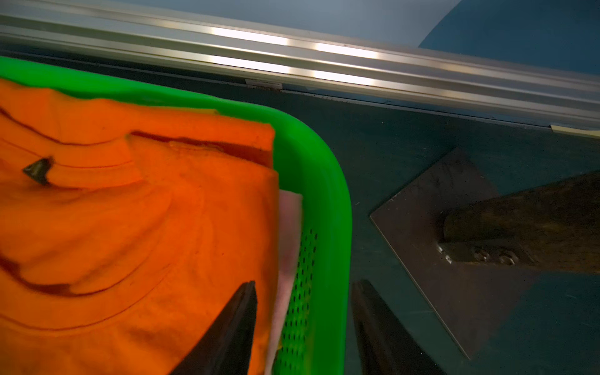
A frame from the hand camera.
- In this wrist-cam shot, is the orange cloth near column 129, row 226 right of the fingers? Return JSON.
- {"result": false}
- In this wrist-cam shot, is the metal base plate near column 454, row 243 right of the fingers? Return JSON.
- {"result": true}
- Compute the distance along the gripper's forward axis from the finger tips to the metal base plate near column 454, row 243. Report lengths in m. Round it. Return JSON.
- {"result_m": 0.09}
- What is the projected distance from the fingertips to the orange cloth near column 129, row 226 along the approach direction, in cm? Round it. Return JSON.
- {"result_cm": 6}
